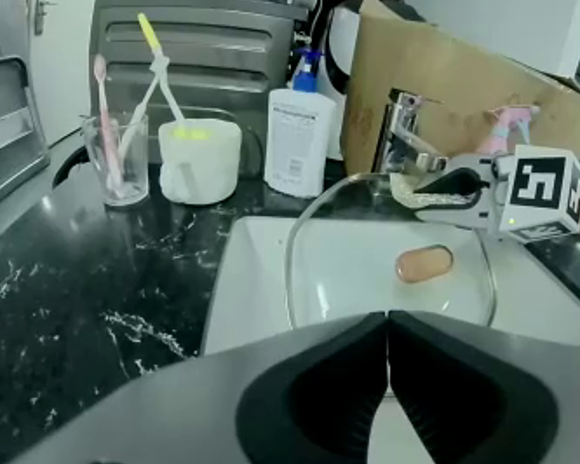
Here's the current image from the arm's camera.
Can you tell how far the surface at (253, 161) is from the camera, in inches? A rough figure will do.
28
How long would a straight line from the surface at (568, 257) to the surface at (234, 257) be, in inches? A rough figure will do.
20
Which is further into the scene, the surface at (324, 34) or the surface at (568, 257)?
surface at (324, 34)
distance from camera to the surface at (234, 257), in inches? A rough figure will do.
13
